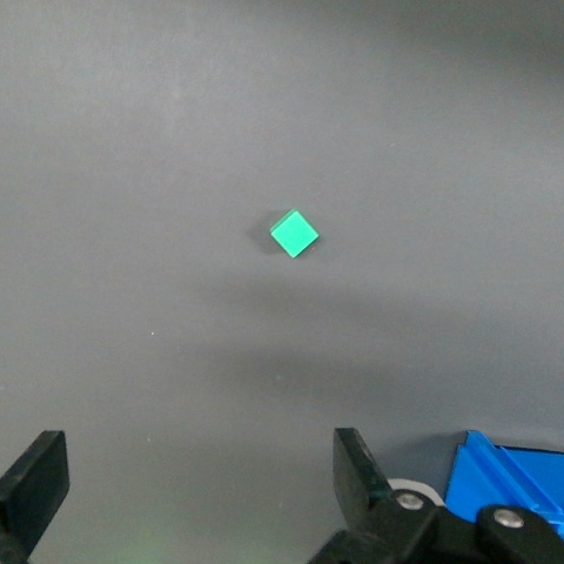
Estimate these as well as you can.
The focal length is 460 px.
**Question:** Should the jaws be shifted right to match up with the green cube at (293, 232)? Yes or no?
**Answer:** Yes

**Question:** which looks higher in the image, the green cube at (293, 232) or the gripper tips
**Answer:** The green cube at (293, 232)

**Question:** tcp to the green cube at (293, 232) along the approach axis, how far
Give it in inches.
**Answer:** 13.0

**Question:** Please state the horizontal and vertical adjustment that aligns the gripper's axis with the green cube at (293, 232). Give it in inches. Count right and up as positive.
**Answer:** (3.0, 3.6)

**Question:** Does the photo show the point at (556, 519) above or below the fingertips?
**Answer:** Below

